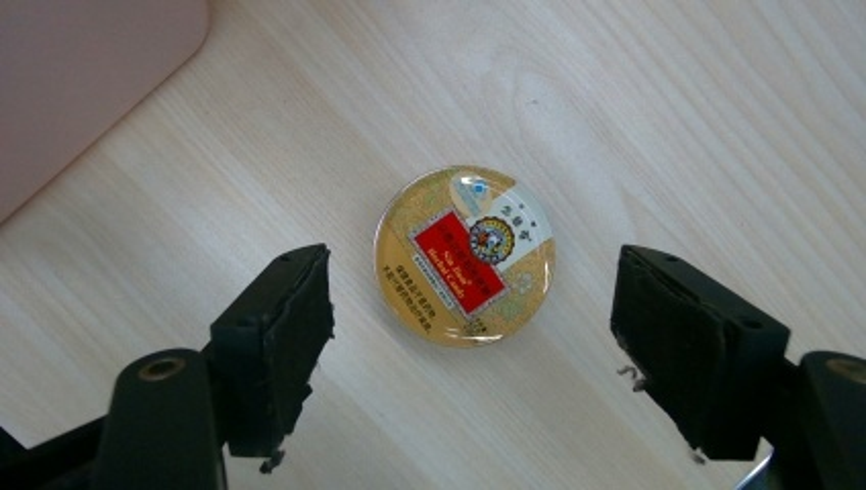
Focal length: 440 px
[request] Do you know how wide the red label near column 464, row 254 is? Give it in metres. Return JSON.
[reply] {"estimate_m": 0.016}
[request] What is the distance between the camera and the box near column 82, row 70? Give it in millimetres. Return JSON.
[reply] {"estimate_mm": 148}
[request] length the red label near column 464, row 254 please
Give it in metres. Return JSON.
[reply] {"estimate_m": 0.036}
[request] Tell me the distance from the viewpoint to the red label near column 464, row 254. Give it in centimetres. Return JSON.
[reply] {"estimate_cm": 16.9}
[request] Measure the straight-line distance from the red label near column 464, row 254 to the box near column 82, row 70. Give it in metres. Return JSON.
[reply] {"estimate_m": 0.146}
